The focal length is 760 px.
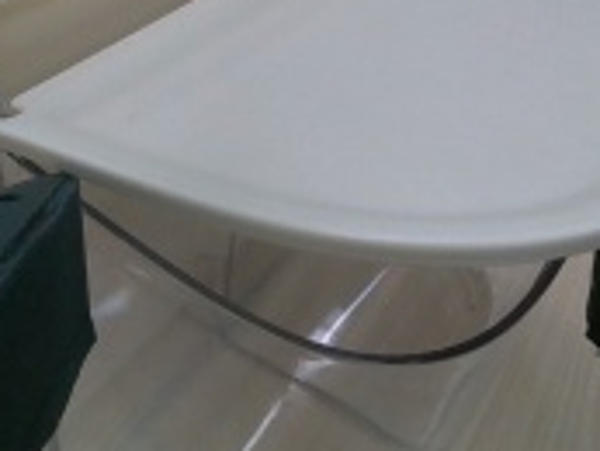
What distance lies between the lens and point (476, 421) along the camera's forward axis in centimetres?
22.8

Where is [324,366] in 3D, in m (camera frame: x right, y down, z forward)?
(0.007, 0.042, 0.234)

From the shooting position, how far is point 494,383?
239 mm

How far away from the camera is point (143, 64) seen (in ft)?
0.36

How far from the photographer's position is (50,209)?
0.08 meters

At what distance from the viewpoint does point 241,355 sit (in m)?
0.23

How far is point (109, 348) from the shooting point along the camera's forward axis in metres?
0.23

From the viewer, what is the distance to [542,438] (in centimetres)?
22.8

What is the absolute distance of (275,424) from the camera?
0.22 metres

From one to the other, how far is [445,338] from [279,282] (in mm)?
57

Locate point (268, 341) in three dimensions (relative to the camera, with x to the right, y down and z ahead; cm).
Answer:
(-1.0, 3.6, 23.7)

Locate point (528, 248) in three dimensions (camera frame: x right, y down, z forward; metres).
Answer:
(0.024, 0.002, 0.080)

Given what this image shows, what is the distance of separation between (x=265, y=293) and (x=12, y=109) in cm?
15.9

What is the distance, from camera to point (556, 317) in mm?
262
